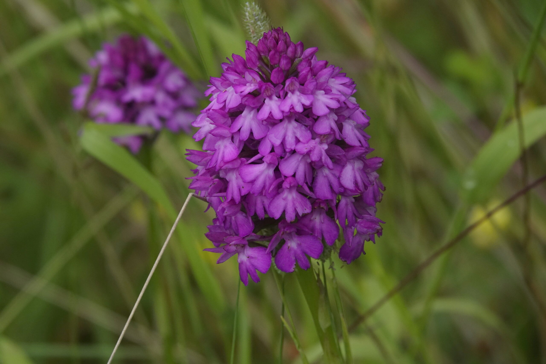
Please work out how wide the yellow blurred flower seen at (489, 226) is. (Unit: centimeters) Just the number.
1
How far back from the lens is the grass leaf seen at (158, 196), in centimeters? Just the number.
16
